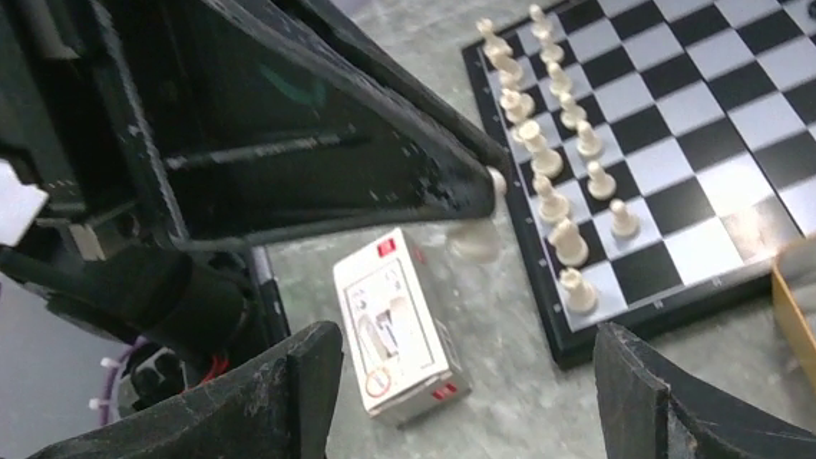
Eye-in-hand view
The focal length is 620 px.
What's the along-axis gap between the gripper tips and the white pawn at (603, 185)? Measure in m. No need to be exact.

0.19 m

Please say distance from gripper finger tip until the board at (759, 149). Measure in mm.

265 mm

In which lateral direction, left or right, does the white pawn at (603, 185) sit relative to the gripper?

Right

